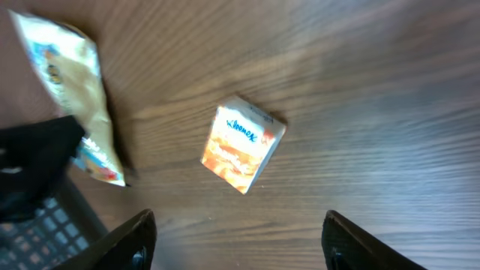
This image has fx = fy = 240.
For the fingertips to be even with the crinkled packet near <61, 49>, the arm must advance 18.7 centimetres.
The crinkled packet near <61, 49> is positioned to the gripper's left.
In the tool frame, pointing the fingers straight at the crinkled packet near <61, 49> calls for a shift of 18.2 centimetres left and 4.8 centimetres up.
